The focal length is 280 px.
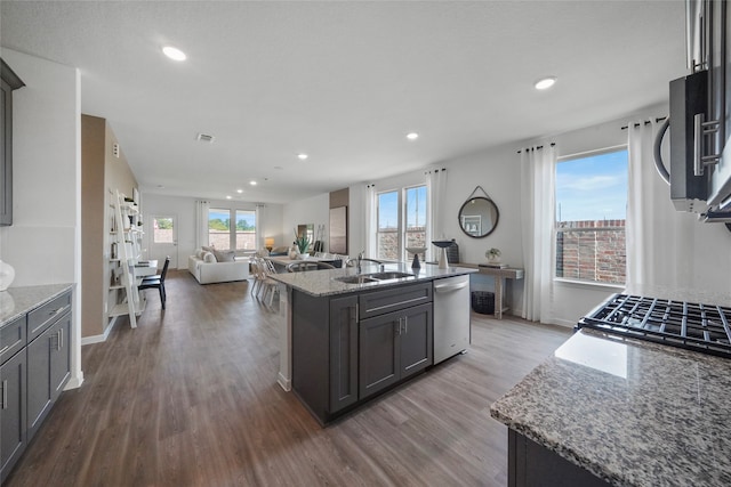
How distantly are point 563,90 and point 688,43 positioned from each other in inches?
66.3

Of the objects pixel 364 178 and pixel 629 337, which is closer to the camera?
pixel 629 337

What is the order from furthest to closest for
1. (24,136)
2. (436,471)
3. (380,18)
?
(24,136) → (380,18) → (436,471)

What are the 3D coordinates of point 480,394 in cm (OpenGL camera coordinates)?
(89, -117, -215)

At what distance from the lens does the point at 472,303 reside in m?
4.42

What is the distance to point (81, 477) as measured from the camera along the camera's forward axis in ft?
4.63

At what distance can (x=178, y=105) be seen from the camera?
2.86 metres

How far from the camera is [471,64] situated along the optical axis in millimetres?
2182

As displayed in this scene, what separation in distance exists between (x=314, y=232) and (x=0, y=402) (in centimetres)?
804

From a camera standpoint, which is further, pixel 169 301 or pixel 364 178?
pixel 364 178

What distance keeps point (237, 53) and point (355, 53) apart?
878mm

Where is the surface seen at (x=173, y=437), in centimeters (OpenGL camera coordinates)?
(-117, -118, -169)

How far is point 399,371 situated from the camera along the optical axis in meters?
2.14

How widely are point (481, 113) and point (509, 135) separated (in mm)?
901

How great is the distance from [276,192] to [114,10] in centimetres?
677

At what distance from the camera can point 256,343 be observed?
3127mm

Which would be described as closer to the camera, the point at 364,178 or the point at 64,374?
the point at 64,374

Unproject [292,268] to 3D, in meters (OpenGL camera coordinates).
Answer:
(-0.92, -0.32, -3.50)

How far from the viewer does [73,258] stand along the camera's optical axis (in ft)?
7.08

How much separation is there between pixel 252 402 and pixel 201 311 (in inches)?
116

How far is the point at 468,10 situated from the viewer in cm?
167

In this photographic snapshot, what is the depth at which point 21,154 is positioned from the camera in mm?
2043

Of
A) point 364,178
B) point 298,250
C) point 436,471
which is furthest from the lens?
point 298,250
